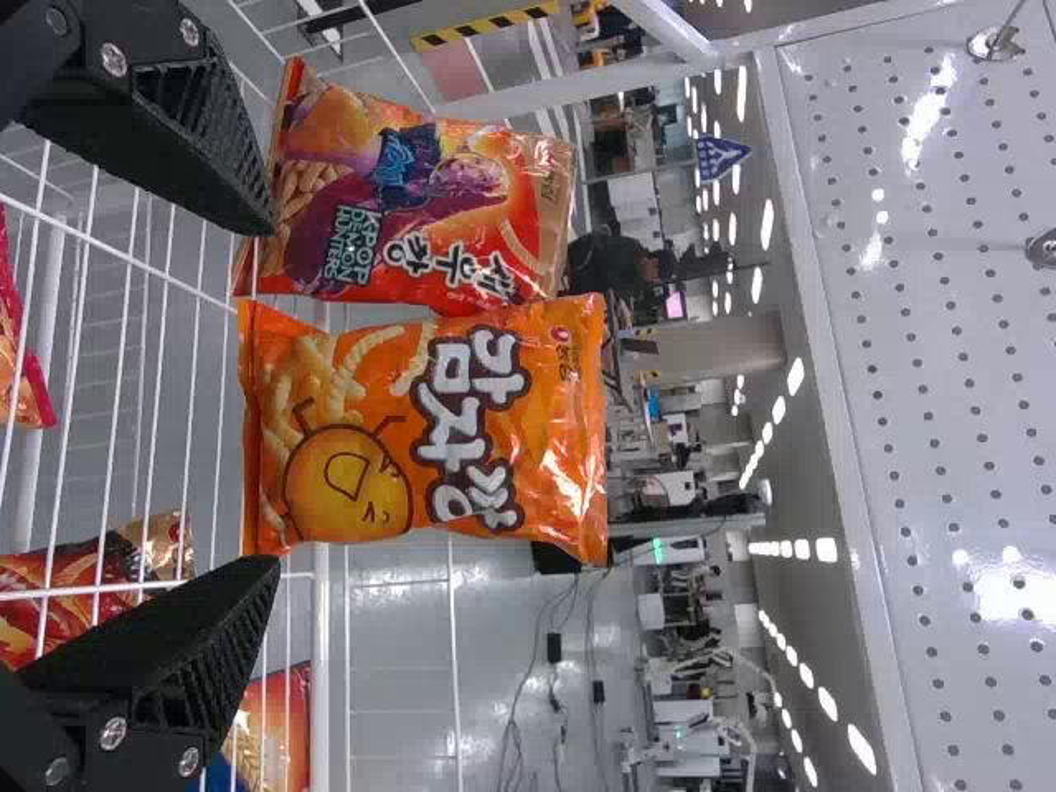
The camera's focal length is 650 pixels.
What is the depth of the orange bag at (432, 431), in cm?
39.7
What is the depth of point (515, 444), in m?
0.382
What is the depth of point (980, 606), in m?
0.347
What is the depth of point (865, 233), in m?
0.399
